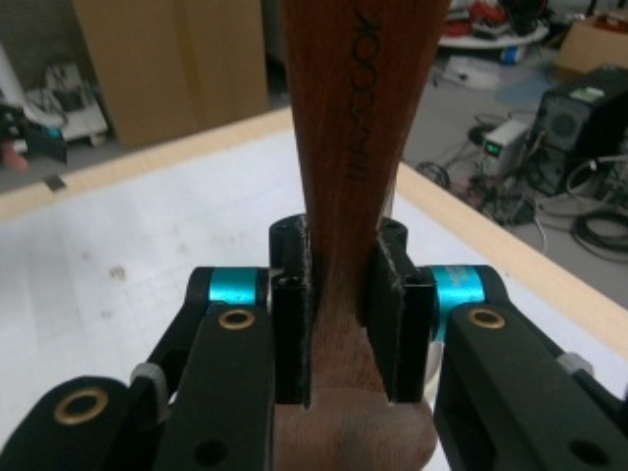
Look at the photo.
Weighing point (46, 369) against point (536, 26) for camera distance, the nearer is point (46, 369).
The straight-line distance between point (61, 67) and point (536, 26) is 285cm.
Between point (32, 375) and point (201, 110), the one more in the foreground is point (32, 375).
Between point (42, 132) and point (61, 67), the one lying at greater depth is point (61, 67).
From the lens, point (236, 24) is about 179cm away.
